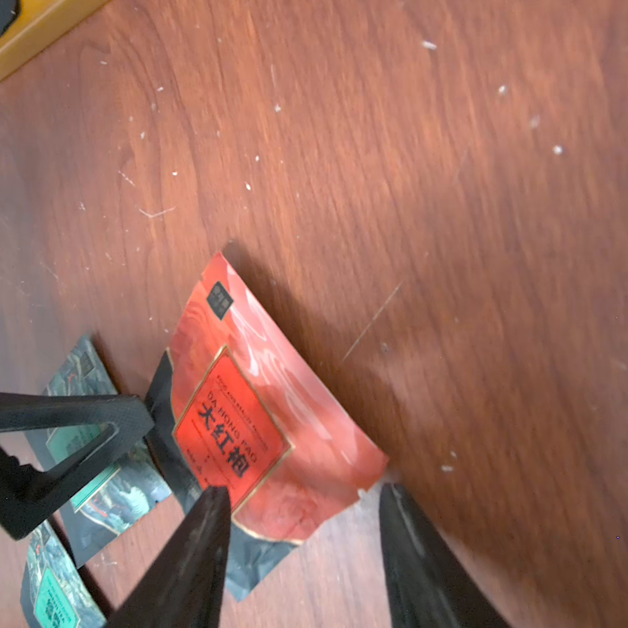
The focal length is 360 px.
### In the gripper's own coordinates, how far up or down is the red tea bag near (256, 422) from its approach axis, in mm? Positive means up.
8

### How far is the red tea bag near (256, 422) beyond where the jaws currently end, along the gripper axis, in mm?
21

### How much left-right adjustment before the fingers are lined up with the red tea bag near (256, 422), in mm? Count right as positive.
-16

